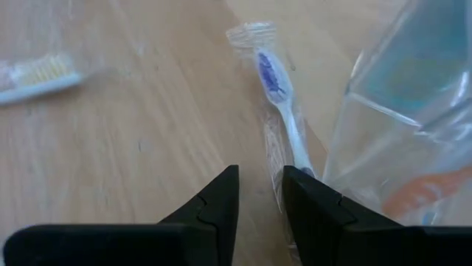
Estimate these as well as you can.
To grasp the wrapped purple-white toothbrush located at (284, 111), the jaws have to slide right.
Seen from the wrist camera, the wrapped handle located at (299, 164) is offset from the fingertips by 0.016 m to the right.
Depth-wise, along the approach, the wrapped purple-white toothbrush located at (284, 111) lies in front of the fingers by 0.010 m.
